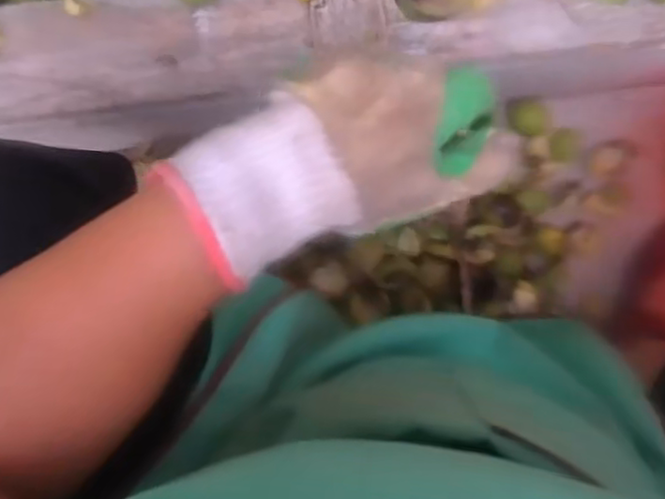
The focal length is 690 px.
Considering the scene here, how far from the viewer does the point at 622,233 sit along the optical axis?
2.284 feet

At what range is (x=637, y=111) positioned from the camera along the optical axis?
0.670m

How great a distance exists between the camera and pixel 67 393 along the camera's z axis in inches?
10.95

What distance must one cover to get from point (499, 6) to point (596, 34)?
0.073m

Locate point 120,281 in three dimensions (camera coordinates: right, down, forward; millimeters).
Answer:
(-84, 11, 285)

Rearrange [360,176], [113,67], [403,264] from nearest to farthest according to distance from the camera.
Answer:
[360,176], [113,67], [403,264]

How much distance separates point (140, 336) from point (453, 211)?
18.13 inches

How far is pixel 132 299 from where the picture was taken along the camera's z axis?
283 millimetres

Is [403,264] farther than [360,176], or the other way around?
[403,264]

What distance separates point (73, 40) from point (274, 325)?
10.10 inches

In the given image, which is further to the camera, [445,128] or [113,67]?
[113,67]

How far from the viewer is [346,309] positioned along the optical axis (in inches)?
26.73

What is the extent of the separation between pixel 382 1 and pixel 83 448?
34.4 centimetres

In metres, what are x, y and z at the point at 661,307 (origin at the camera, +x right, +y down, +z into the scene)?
(0.325, 0.053, 0.681)

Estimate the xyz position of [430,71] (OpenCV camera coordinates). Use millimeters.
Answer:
(47, -84, 314)

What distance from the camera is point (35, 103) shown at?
514 mm

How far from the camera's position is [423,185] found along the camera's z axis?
310 millimetres

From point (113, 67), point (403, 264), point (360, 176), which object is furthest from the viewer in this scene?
point (403, 264)

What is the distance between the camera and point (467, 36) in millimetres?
479

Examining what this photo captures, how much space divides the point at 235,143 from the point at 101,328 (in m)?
0.089

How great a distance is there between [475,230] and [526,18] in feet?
0.870

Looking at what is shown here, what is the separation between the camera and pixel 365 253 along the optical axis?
27.72 inches

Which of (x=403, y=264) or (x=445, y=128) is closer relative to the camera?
(x=445, y=128)
